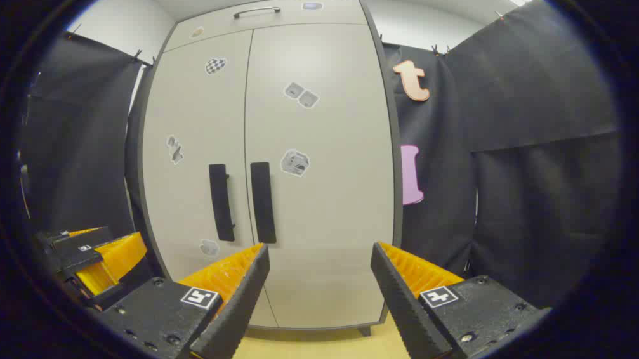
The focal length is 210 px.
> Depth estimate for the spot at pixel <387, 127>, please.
33.1 centimeters
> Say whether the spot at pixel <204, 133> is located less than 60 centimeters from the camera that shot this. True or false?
True
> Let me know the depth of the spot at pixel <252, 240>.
33.8 centimeters
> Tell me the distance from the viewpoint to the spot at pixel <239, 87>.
31.6 centimeters
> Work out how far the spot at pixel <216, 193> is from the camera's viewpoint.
30.9 centimeters
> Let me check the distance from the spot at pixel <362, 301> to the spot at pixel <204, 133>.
49.7 centimeters
